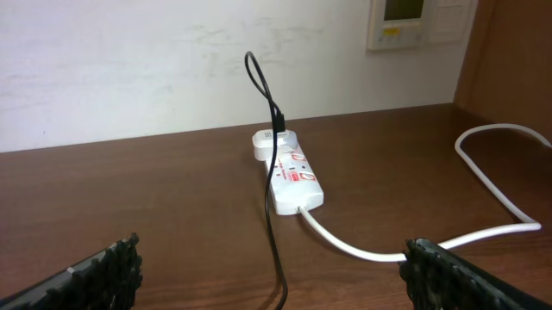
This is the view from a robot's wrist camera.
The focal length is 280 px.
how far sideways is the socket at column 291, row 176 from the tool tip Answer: 0.023 m right
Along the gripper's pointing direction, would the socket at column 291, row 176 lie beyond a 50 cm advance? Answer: no
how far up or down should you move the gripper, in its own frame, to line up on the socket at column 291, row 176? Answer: 0.119 m down
